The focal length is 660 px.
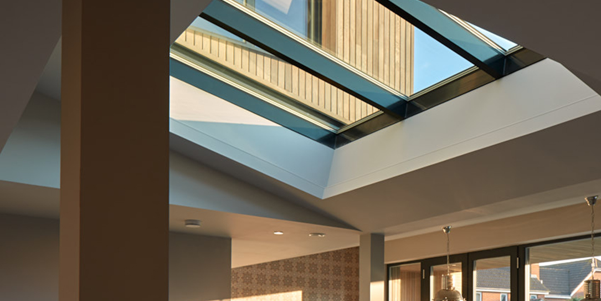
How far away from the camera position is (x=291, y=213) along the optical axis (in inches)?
228

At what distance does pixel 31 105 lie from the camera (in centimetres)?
461

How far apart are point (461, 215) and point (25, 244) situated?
3.82 m

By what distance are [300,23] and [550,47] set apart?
2060mm

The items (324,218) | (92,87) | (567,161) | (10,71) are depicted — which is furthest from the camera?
(324,218)

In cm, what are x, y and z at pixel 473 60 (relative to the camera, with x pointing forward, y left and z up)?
(402, -106, 55)

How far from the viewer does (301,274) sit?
10766 mm

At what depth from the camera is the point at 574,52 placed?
253 centimetres

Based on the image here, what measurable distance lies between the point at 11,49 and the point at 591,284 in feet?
14.5

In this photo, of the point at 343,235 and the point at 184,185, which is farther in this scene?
the point at 343,235

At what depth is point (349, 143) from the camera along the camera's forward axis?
542 cm

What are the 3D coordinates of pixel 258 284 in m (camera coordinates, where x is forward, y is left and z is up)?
(10.28, 0.64, -2.07)

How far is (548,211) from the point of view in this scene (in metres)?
6.60

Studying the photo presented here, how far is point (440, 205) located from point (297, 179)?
1.17 metres

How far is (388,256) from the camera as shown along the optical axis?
30.0 ft

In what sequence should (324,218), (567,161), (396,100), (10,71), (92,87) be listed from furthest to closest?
(324,218) → (396,100) → (567,161) → (10,71) → (92,87)

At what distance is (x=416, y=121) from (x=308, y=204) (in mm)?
1453

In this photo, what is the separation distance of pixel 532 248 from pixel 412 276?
2257mm

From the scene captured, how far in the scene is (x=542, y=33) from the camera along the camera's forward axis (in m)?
2.42

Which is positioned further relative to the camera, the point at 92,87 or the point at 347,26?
the point at 347,26

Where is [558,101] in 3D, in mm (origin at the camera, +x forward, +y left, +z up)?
(3638, -1431, 271)

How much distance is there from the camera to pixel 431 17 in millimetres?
3821
